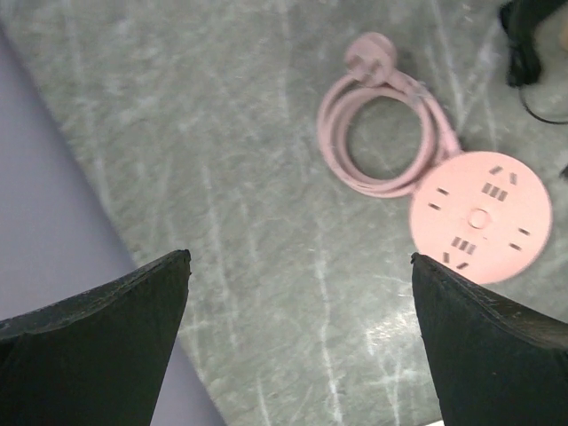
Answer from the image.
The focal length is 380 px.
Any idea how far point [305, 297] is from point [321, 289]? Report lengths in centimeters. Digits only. 1.8
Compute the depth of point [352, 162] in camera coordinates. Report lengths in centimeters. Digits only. 33.3
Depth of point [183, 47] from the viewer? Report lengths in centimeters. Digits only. 37.2
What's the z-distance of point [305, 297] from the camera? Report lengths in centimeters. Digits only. 36.7
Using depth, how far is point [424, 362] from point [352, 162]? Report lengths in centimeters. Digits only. 19.2
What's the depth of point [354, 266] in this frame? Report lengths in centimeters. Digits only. 34.6
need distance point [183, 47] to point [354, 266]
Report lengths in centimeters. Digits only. 26.2
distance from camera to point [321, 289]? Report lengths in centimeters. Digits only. 36.0
